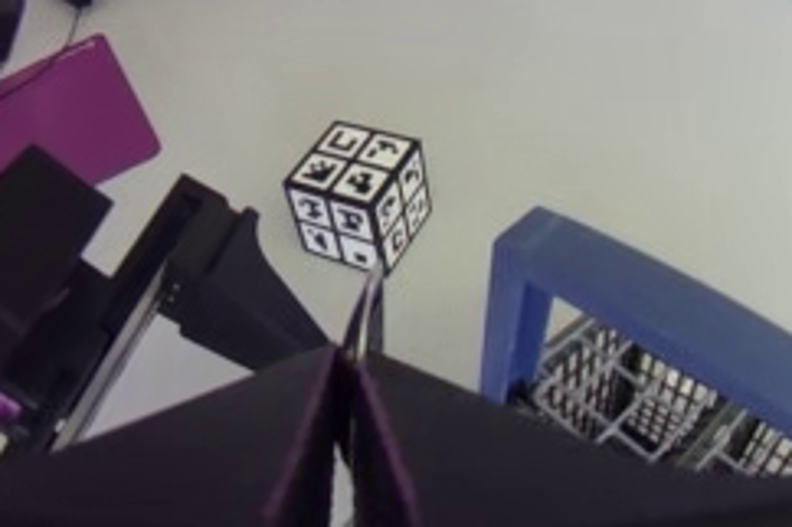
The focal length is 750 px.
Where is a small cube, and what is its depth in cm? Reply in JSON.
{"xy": [358, 198], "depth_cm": 40.6}
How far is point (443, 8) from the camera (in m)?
0.655
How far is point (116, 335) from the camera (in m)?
0.214
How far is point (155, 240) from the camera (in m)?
0.235
